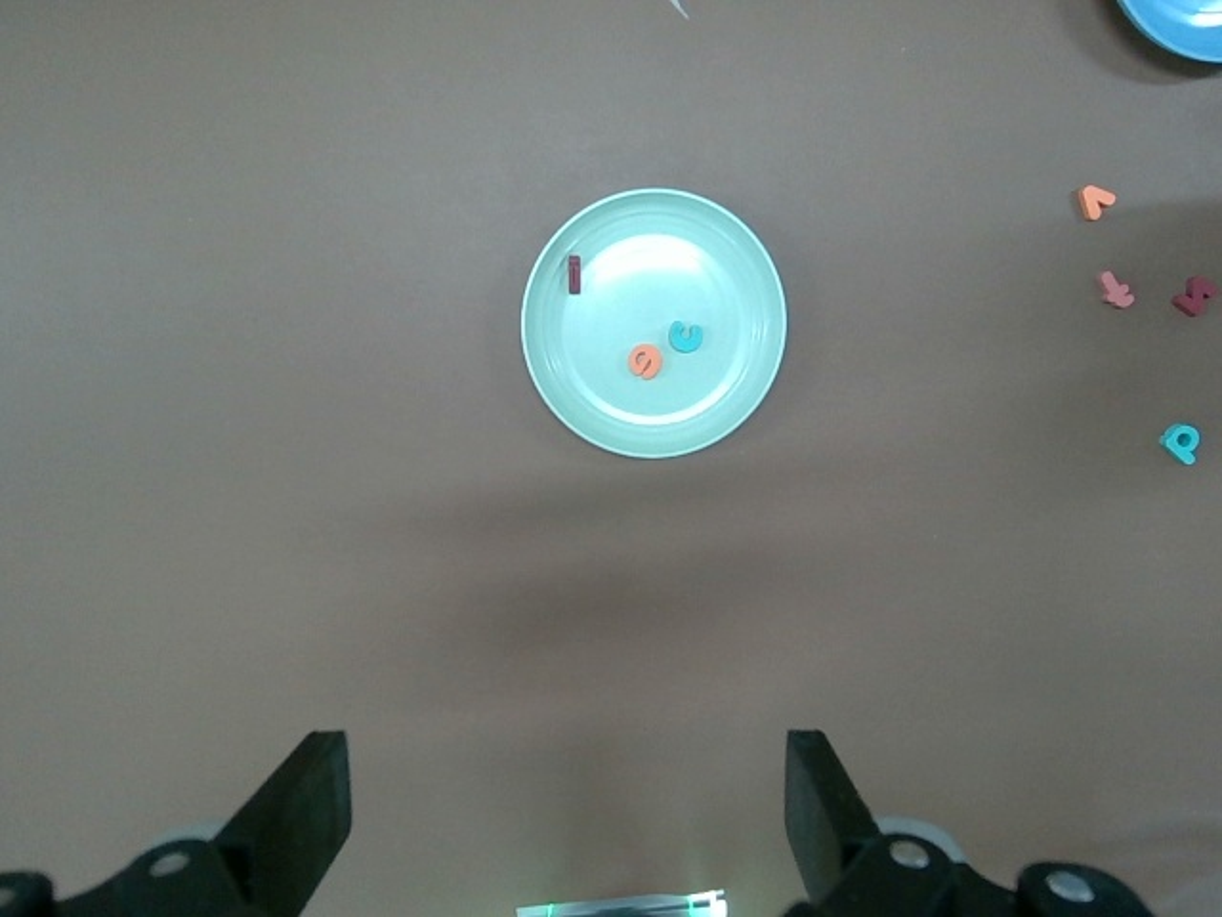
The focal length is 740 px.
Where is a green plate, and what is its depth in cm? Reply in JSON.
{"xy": [629, 247], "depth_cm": 55.6}
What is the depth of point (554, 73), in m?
0.538
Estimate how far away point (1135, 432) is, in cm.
59.7
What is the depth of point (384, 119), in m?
0.543
